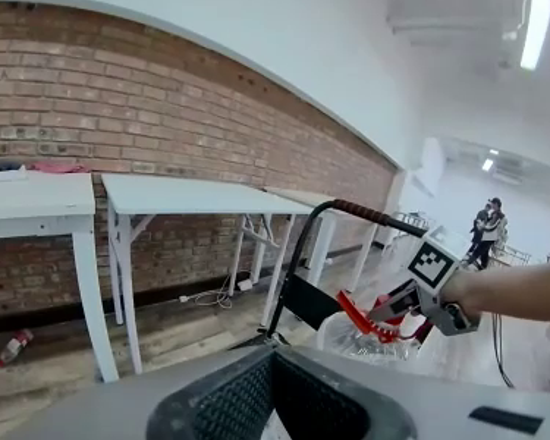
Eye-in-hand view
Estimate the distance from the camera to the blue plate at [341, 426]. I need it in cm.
Blue plate not found.
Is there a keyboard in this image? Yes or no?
No.
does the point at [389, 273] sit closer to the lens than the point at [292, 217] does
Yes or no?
No.
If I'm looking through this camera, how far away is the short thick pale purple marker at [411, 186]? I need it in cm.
Not visible.
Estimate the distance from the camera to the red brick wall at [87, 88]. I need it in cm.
67.1
